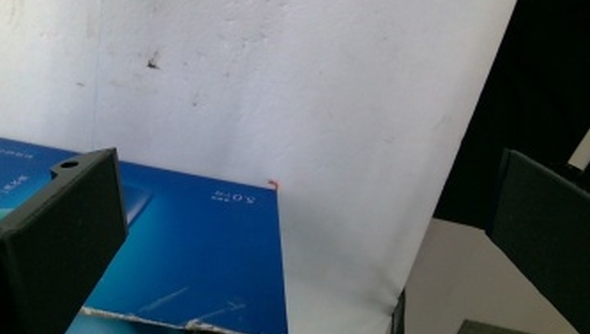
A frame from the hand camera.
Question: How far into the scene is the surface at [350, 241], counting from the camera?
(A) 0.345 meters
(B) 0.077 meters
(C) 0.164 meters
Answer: (A)

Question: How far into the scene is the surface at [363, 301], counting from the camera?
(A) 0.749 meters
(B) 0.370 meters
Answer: (B)

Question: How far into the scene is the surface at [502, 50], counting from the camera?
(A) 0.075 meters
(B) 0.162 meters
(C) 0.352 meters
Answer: (C)

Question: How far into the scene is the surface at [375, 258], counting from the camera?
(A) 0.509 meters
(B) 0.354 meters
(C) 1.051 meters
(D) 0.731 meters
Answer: (B)

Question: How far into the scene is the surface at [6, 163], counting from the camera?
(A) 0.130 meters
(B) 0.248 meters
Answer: (B)

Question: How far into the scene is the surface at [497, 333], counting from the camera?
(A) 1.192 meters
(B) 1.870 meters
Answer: (A)

